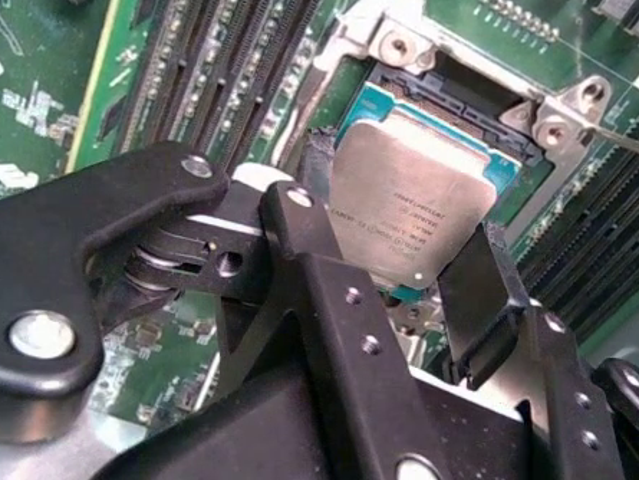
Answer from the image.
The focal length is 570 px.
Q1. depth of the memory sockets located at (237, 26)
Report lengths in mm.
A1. Approximately 137 millimeters.

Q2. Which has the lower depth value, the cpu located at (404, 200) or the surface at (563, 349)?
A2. The surface at (563, 349) is nearer the lens.

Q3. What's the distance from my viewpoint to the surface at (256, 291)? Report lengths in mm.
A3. I'd estimate 111 millimeters.

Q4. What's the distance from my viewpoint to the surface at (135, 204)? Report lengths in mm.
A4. 88 millimeters from the camera.

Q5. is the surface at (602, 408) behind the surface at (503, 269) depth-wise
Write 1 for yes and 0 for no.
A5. 0

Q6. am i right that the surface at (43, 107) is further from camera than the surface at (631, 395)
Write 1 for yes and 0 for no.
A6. 1

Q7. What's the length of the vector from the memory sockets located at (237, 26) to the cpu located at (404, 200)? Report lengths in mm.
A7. Roughly 59 millimeters.

